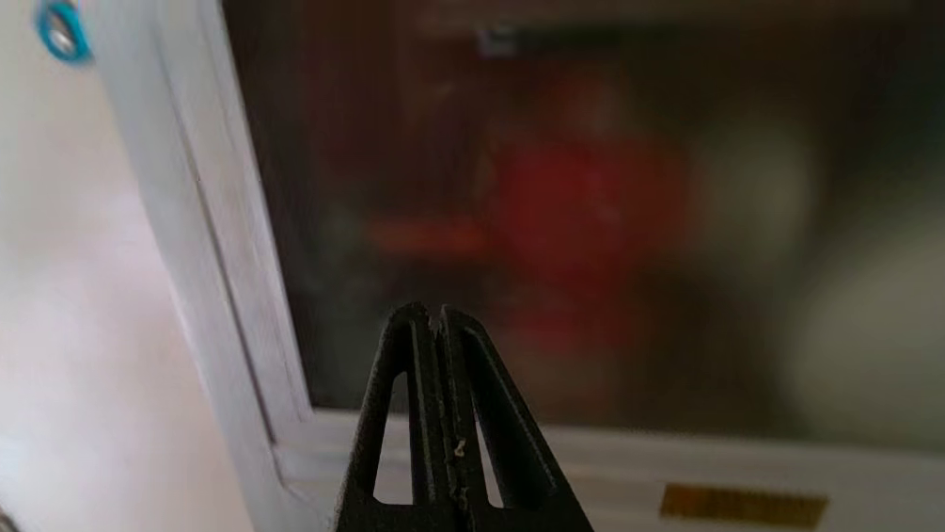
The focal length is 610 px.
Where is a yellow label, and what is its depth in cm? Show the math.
Pixel: (742, 506)
Edge pixels: (662, 499), (822, 514)
Size in pixels = sqrt((822 - 662)**2 + (514 - 499)**2) = 161 px
Actual size ~ 9.1 cm
Distance from the camera = focal length * actual size / size in pixels = 610 * 9.1 / 161 = 34.5 cm
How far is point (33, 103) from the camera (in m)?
0.55
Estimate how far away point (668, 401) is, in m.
0.34
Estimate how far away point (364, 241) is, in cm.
31.8
